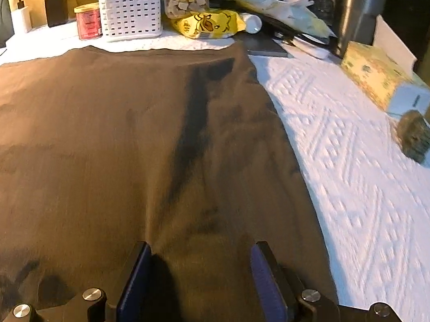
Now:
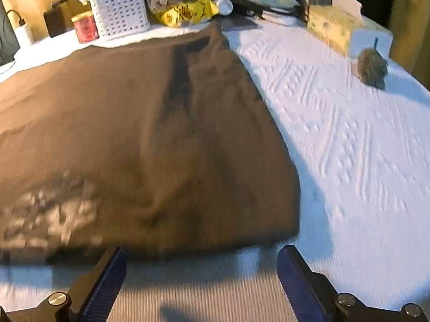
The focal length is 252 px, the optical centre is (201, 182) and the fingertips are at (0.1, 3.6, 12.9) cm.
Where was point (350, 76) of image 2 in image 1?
[389, 140]
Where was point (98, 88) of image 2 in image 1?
[96, 105]
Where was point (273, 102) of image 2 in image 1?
[313, 177]
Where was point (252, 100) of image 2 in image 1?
[287, 168]
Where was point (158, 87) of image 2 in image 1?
[170, 120]
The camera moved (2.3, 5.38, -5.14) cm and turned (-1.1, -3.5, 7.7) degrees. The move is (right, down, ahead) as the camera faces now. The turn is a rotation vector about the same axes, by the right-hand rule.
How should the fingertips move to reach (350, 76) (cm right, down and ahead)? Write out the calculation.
In image 1: (389, 140)
Lens distortion: too large to triangulate
Estimated depth ≈ 24.4 cm
Right of the camera ≈ 17.8 cm
Down from the camera ≈ -12.7 cm
From the fingertips = (right, down, depth) - fingertips = (17.8, -12.7, 24.4) - (0.1, 3.6, 12.9) = (17.7, -16.3, 11.5) cm
Is that point where the fingertips would close? no
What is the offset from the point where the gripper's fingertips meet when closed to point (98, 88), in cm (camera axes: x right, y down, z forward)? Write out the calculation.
In image 1: (96, 105)
Lens distortion: too large to triangulate
Estimated depth ≈ 24.3 cm
Right of the camera ≈ -11.1 cm
Down from the camera ≈ -10.2 cm
From the fingertips = (right, down, depth) - fingertips = (-11.1, -10.2, 24.3) - (0.1, 3.6, 12.9) = (-11.2, -13.8, 11.4) cm
Is that point where the fingertips would close? no
